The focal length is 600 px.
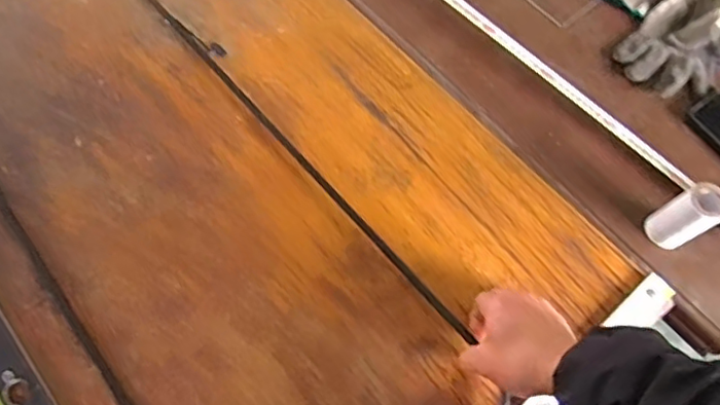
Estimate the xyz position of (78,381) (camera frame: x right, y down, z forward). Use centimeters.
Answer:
(-30.7, 19.5, 65.5)

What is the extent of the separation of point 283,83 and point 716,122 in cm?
55.8

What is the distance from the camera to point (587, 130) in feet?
2.547

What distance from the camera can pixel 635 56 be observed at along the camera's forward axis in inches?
32.29

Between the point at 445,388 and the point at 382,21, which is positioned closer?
the point at 445,388

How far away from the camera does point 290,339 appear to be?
0.682 m

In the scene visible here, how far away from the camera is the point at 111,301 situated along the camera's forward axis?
68.4 cm

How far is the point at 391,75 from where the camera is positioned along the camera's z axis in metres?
0.810

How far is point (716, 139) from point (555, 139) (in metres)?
0.199

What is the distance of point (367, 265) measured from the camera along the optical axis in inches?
28.13

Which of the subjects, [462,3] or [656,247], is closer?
[656,247]

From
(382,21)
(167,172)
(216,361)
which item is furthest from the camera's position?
(382,21)

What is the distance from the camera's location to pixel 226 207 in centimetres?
73.7

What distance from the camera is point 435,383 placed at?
26.47 inches

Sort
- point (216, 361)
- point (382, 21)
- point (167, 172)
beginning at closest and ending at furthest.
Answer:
point (216, 361) < point (167, 172) < point (382, 21)

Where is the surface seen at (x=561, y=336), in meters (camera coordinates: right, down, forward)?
(0.191, 0.127, 0.597)

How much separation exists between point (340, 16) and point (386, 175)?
248 mm

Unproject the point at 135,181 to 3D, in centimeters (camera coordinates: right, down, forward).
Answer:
(-28.4, -2.7, 74.7)

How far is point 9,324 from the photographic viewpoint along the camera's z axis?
0.673 m

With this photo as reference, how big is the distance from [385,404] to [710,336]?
37.6 cm

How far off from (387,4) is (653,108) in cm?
37.9

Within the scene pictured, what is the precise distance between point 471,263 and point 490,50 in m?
0.291

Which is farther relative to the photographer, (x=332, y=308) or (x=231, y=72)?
(x=231, y=72)
